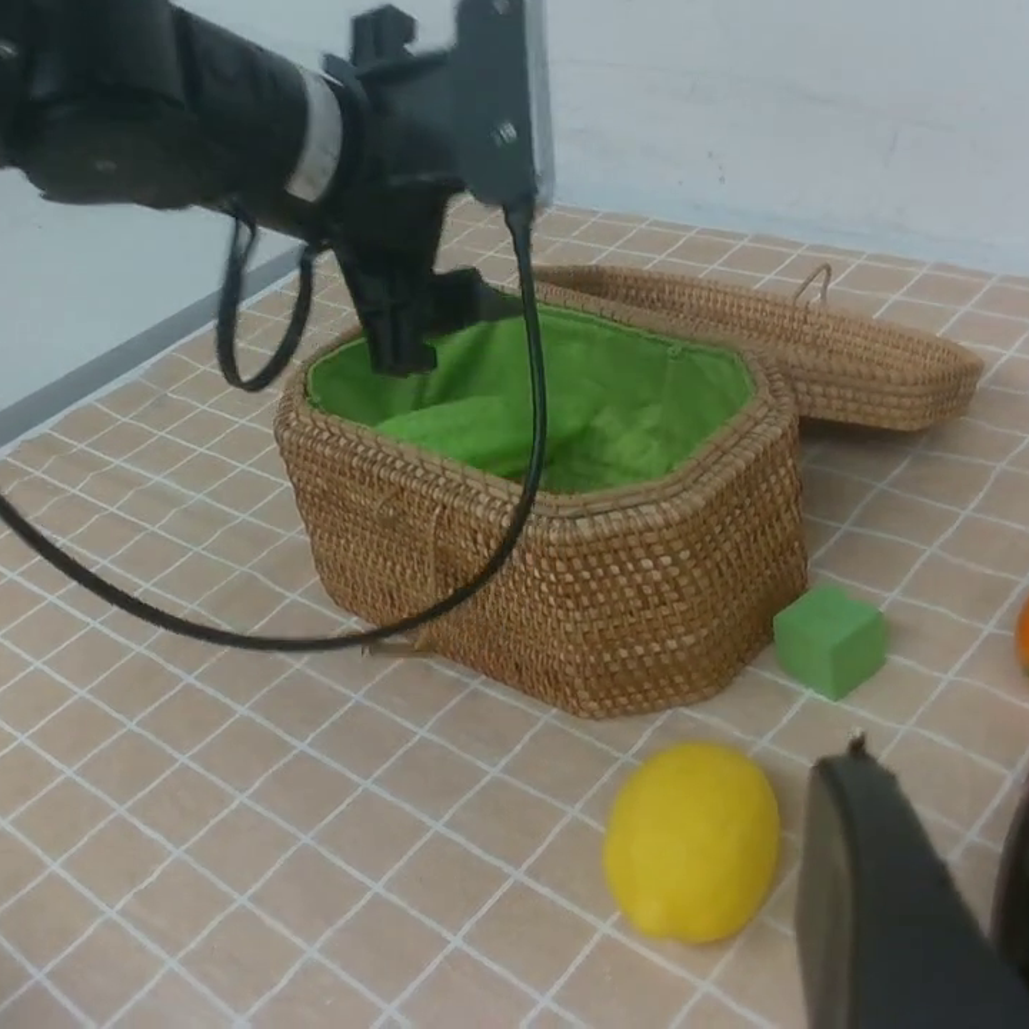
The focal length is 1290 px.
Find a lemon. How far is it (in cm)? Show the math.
Position in the image: (693, 819)
Opposite edges: (676, 939), (708, 743)
Size in the image = √((708 − 676)² + (939 − 743)²) = 199 px
Physical size ≈ 7.7 cm
Distance from the camera = focal length × physical size ÷ size in the image = 1290 × 7.7 ÷ 199 = 49.9 cm
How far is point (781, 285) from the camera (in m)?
0.945
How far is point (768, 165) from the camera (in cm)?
98.4
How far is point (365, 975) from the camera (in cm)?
54.1
